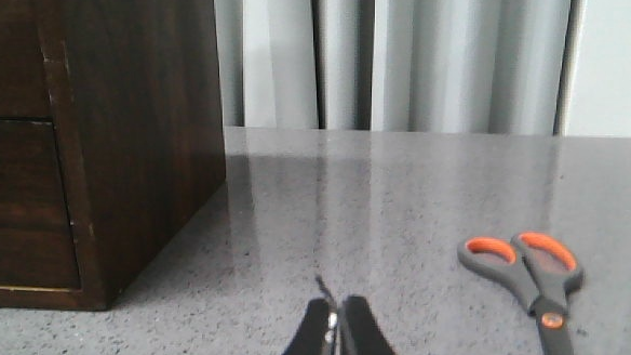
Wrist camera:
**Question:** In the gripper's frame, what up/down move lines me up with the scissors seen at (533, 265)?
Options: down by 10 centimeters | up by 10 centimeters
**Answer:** down by 10 centimeters

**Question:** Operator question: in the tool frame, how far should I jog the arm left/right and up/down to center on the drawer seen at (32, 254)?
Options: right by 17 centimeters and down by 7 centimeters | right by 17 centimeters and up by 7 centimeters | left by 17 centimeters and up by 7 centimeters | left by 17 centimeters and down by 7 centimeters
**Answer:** left by 17 centimeters and down by 7 centimeters

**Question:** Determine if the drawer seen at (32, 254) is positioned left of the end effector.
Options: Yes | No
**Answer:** Yes

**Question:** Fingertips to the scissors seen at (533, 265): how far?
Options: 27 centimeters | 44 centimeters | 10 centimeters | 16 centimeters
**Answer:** 27 centimeters

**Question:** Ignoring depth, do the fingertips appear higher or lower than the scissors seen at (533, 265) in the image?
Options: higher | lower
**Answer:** lower

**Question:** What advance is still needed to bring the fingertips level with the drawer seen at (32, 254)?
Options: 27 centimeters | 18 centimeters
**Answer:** 18 centimeters

